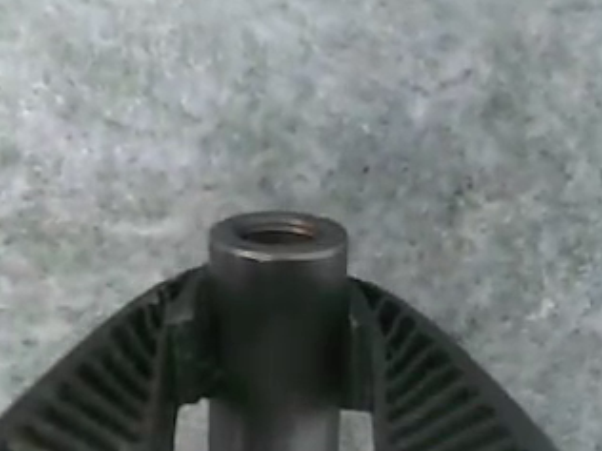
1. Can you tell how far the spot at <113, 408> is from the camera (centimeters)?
10.0 cm.
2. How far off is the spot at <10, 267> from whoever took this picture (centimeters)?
13.6 cm.
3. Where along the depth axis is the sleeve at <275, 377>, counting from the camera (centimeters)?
11.7 cm.
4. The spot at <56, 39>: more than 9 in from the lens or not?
No.
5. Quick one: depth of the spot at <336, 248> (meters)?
0.116 m.
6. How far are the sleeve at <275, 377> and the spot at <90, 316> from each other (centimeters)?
3.7 cm.
